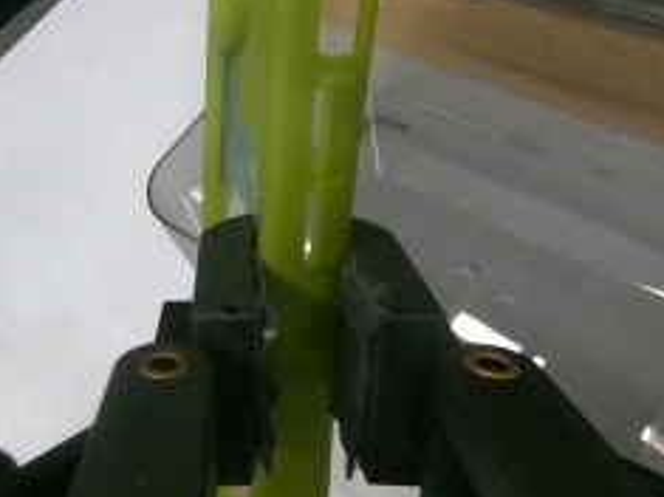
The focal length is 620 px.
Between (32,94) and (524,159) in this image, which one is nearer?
(524,159)

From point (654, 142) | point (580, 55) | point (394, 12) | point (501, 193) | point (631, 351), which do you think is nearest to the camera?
point (631, 351)

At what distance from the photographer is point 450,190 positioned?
0.343 meters

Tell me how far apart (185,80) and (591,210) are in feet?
0.845

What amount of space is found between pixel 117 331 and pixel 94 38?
242 mm

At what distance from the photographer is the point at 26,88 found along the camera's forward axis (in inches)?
16.61

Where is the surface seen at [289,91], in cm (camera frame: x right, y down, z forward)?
(-0.6, -2.1, 8.1)

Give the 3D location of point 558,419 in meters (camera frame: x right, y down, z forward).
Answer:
(0.022, 0.017, 0.067)

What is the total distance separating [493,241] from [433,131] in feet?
0.249

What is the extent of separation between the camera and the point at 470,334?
30.6 centimetres

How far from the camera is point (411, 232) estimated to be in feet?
1.094

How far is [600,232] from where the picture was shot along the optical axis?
323mm

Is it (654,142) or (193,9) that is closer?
(654,142)

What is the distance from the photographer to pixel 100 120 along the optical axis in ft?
1.308

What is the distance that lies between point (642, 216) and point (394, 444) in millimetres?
284

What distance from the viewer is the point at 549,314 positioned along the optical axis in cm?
30.7

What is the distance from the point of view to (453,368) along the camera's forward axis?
2.94 inches

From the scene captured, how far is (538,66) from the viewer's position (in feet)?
1.311

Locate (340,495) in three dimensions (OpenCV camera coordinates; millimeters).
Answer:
(3, 109, 277)

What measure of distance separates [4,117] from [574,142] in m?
0.370

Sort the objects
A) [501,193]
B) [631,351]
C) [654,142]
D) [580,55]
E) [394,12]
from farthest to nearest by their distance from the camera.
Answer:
[394,12]
[580,55]
[654,142]
[501,193]
[631,351]

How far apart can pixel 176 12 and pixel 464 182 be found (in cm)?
25.1

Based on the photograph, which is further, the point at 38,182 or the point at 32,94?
the point at 32,94
